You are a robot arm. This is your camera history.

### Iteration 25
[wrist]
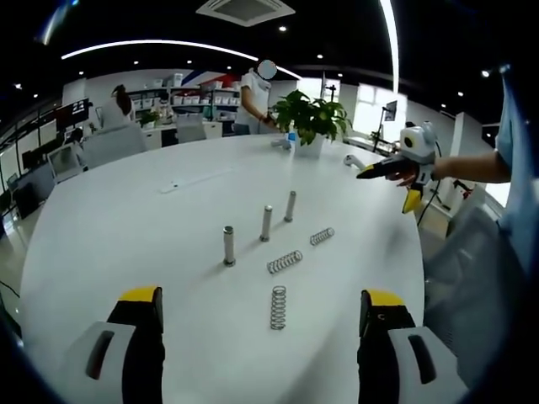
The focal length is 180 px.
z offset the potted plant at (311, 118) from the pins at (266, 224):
45.1 centimeters.

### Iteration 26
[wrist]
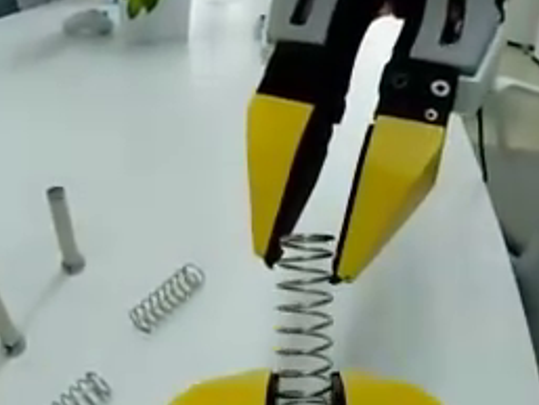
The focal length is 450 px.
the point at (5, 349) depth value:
20.8 centimeters.
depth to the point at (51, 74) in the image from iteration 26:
59.9 centimeters.

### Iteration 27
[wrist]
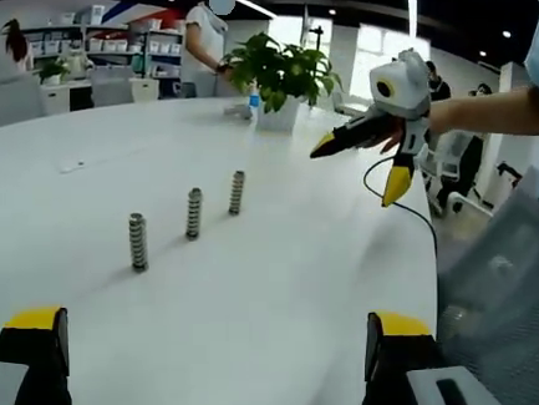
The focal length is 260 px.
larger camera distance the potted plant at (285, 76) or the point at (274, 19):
The point at (274, 19).
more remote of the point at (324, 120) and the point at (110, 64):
The point at (110, 64).
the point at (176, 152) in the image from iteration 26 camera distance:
41.1 centimeters.
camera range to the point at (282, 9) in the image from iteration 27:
503.5 centimeters.
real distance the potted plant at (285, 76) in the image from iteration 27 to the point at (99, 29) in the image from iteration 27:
579.9 centimeters.
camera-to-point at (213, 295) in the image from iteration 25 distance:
18.3 centimeters.
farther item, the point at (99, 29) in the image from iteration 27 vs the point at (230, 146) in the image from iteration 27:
The point at (99, 29) in the image from iteration 27.
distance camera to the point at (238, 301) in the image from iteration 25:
18.1 centimeters.
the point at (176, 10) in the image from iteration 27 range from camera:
486.0 centimeters.
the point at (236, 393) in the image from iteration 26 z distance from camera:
9.6 centimeters.
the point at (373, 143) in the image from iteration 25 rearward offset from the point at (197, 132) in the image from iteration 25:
103.7 centimeters.
